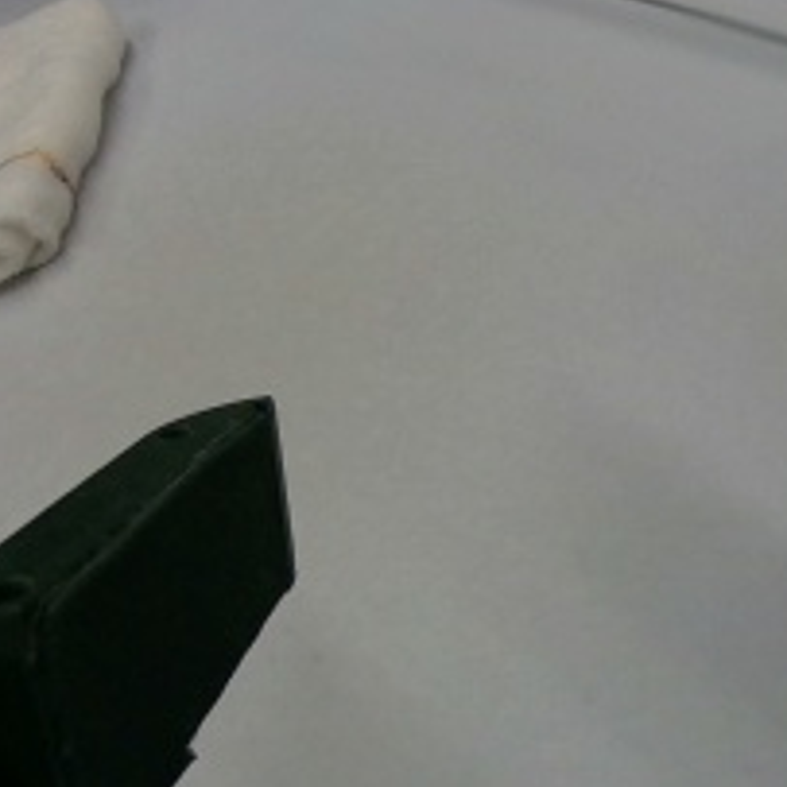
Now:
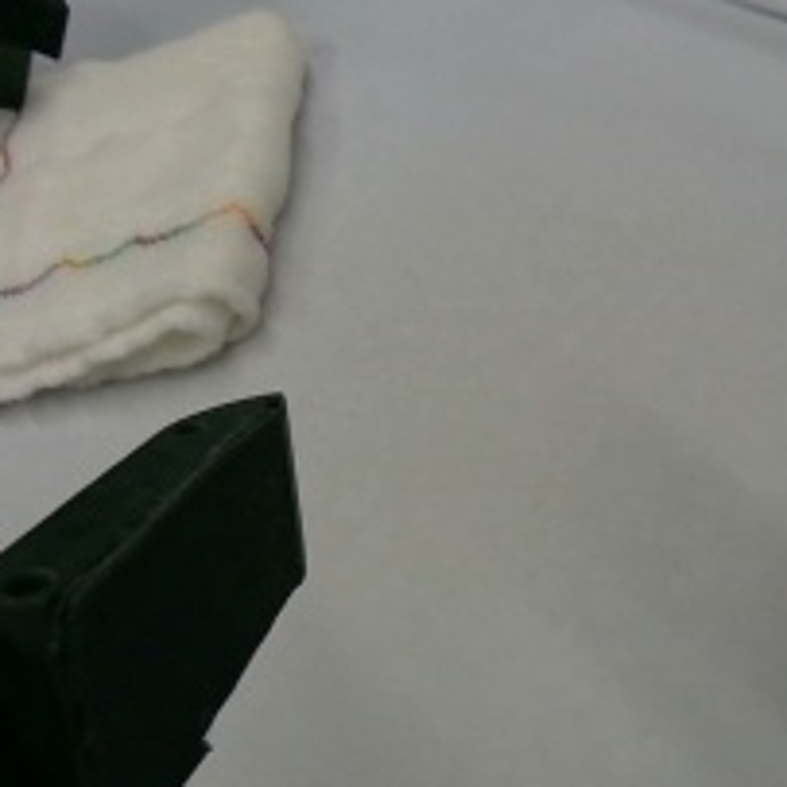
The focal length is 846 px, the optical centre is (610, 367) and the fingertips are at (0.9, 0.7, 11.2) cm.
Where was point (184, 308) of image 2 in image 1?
out of view
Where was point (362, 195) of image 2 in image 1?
[162, 143]
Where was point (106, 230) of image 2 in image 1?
out of view
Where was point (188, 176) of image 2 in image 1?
[0, 131]
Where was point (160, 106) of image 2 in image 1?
out of view
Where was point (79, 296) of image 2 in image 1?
out of view
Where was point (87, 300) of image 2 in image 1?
out of view
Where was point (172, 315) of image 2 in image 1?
out of view
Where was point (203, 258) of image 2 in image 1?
[3, 192]
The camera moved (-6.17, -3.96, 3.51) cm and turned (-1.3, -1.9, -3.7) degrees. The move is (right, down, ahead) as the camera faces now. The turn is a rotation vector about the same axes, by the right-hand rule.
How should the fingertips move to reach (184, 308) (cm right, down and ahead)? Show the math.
In image 1: out of view, so can't triangulate
Depth ~ 20.4 cm
Right of the camera = (x - centre x) * depth / focal length = (184 - 610) * 20.4 / 846 = -10.3 cm
Down from the camera = (y - centre y) * depth / focal length = (308 - 367) * 20.4 / 846 = -1.4 cm
Offset = (right, down, depth) - fingertips = (-10.3, -1.4, 20.4) - (0.9, 0.7, 11.2) = (-11.2, -2.1, 9.2) cm
Between the fingers? no
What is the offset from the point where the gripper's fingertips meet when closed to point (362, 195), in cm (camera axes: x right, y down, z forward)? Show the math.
In image 1: (162, 143)
Lens distortion: small
Corrected for the turn = (162, 143) rotated by (1.3, 1.9, 3.7) degrees = (210, 99)
Parallax in x = 210 - 362 = -152 px
Pixels from centre = 210 - 610 = -400 px
Depth = (focal length * move right - pixels from centre * move ahead) / parallax = (846 * (-6.17) - (-400) * 3.51) / (-152) = (-5219.82 - (-1404)) / (-152) = -3815.82 / (-152) = 25.1 cm
Right of the camera = (x - centre x) * depth / focal length = (362 - 610) * 25.1 / 846 = -7.4 cm
Down from the camera = (y - centre y) * depth / focal length = (195 - 367) * 25.1 / 846 = -5.1 cm
Offset = (right, down, depth) - fingertips = (-7.4, -5.1, 25.1) - (0.9, 0.7, 11.2) = (-8.3, -5.8, 13.9) cm
Between the fingers? no
